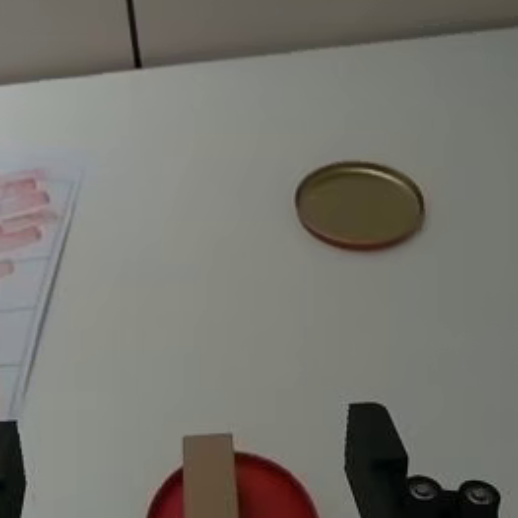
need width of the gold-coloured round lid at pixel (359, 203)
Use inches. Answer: 2.5 inches.
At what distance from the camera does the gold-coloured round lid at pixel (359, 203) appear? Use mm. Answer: 401 millimetres.
